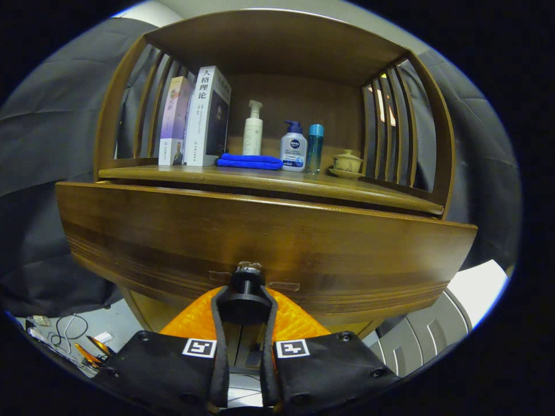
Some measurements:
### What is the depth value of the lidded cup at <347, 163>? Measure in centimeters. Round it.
approximately 47 cm

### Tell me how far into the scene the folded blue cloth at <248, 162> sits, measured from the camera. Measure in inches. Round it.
approximately 15 in

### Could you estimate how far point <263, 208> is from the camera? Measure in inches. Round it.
approximately 5 in

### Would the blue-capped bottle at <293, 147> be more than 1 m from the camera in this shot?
no

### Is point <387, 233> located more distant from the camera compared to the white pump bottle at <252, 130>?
no

